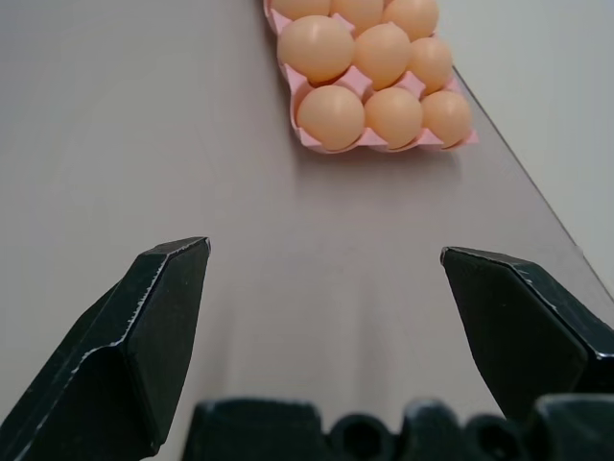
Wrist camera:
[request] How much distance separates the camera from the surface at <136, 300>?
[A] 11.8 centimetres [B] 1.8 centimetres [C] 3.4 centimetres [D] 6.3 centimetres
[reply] D
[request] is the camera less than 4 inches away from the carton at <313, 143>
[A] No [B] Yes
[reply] A
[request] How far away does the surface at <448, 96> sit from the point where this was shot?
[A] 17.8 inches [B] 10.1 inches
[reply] B
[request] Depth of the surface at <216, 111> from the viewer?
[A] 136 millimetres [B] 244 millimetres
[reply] B
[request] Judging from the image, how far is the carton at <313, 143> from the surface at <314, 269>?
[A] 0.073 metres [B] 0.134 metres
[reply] A
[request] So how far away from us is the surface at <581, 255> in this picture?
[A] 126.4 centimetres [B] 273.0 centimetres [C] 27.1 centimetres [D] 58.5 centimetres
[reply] C
